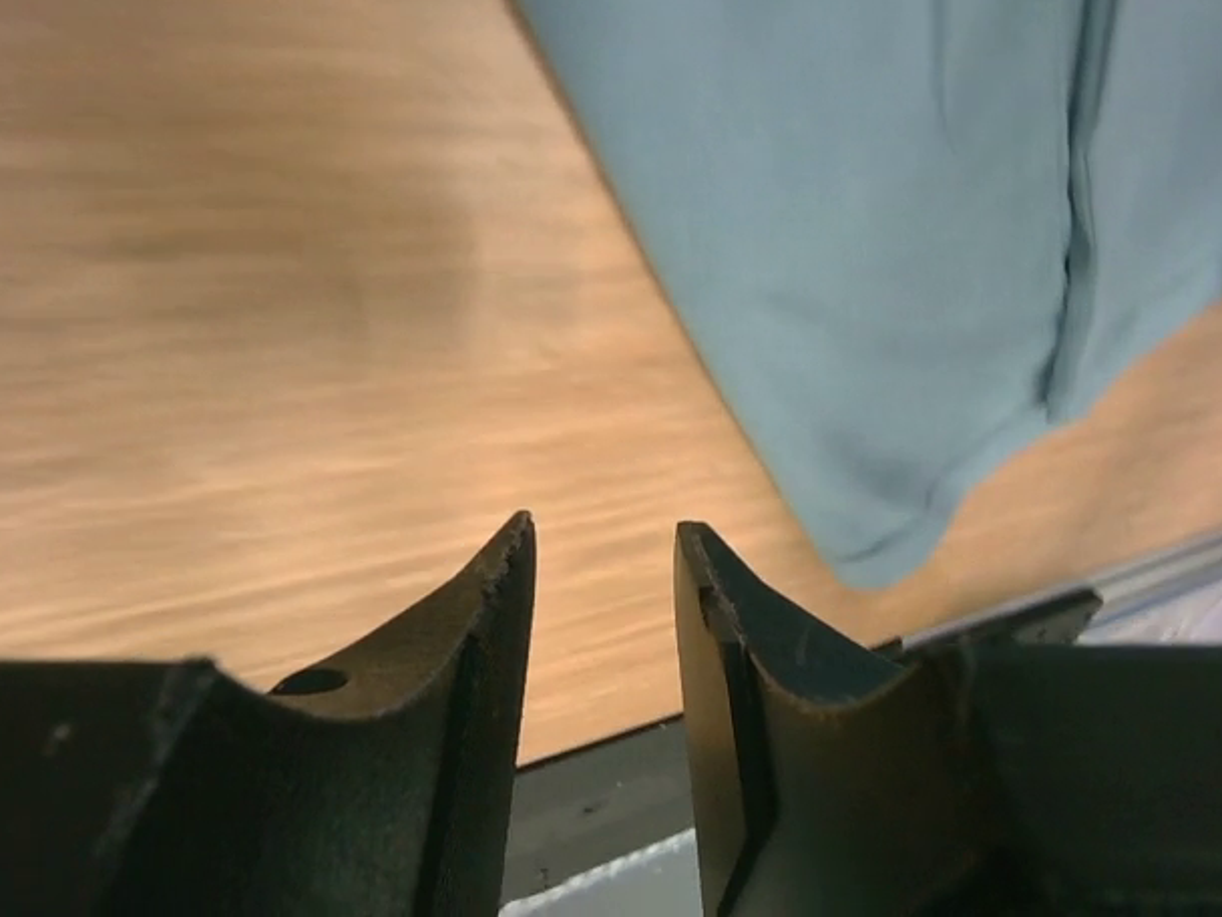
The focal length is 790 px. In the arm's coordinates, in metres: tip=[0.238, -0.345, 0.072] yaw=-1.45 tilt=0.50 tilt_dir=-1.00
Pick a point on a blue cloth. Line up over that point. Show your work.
Blue cloth: at (927, 188)
Going straight down, the gripper lands at: (500, 375)
Gap right in the picture ≈ 0.120 m
Gap up in the picture ≈ 0.030 m
Picture right, in the arm's axes = (cos(yaw), sin(yaw)) = (cos(-1.45), sin(-1.45)) = (0.121, -0.993)
Picture up, in the arm's axes = (-sin(yaw), cos(yaw)) = (0.993, 0.121)
Move = gap right · picture right + gap up · picture up = 0.120 · (0.121, -0.993) + 0.030 · (0.993, 0.121) = (0.044, -0.116) m
Target = tip + move = (0.238, -0.345) + (0.044, -0.116) = (0.282, -0.461) m
Distance to move = √(0.044² + (-0.116)²) = 0.124 m
Lined up already (within 0.02 m)? 0.124 ≥ 0.02, so no
